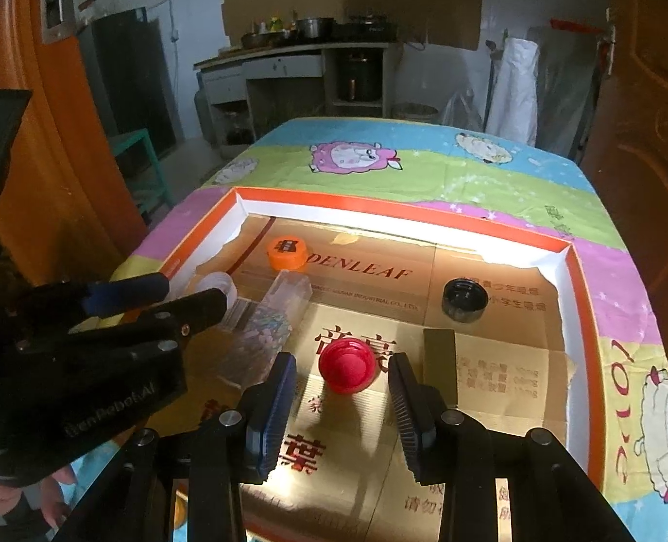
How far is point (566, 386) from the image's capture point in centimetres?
13.4

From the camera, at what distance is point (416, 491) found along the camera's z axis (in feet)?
0.379

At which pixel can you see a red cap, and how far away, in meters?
(348, 363), 0.159 meters

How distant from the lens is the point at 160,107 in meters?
2.124

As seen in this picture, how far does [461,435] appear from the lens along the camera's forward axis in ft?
0.216

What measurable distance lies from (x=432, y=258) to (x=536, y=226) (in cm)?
13.7

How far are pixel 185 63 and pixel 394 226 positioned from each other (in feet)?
9.061

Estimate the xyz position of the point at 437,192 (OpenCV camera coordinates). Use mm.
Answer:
(108, -83, 295)

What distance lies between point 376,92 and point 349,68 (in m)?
0.207

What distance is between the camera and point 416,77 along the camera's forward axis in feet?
5.194

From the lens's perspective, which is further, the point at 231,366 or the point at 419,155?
the point at 419,155

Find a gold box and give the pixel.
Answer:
(440,358)

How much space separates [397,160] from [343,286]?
0.220 metres

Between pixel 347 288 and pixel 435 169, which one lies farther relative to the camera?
pixel 435 169

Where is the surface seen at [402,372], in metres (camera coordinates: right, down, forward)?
(0.024, 0.036, 0.101)

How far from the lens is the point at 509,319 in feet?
0.576

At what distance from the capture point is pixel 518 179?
0.319 metres

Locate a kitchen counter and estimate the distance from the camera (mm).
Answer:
(292, 55), 1316 mm

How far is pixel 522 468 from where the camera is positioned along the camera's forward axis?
5.6 cm

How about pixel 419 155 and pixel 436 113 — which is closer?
pixel 419 155
